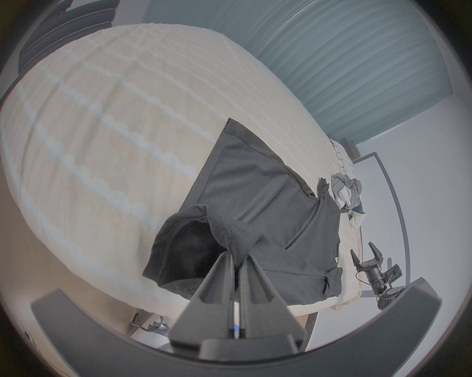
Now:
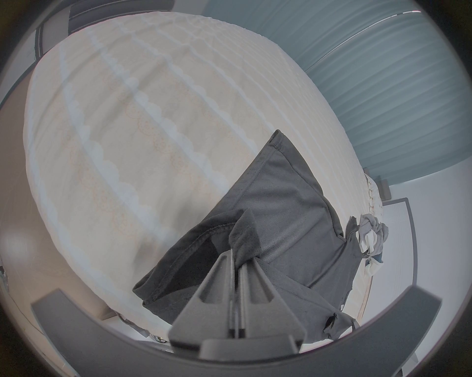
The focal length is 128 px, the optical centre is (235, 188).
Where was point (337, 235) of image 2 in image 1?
[308, 196]
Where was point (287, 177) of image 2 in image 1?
[245, 155]
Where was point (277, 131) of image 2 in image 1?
[229, 119]
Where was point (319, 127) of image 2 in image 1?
[272, 105]
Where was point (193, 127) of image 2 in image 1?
[157, 134]
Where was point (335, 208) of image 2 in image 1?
[299, 173]
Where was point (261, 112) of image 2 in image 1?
[213, 105]
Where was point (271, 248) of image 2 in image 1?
[244, 214]
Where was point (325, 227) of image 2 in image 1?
[292, 190]
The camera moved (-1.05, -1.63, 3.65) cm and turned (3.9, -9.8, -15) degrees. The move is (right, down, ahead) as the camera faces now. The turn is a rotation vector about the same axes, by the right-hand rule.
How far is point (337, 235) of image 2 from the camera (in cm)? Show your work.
In image 1: (308, 196)
Lens distortion: too large to triangulate
Estimated depth: about 26.4 cm
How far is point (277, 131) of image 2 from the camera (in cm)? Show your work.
In image 1: (229, 119)
Lens distortion: too large to triangulate
Estimated depth: about 21.1 cm
